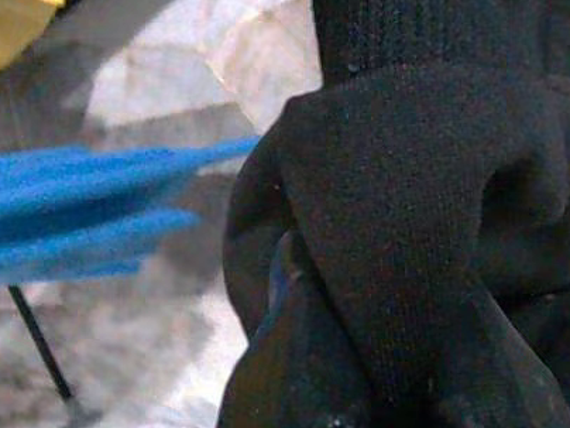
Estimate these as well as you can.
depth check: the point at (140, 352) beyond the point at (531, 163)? yes
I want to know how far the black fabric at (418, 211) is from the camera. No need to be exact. 6 cm
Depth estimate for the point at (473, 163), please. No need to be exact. 6 cm
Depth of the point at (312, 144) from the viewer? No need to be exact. 7 cm
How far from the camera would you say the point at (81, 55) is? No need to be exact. 100 cm
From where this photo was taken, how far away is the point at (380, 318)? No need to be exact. 6 cm
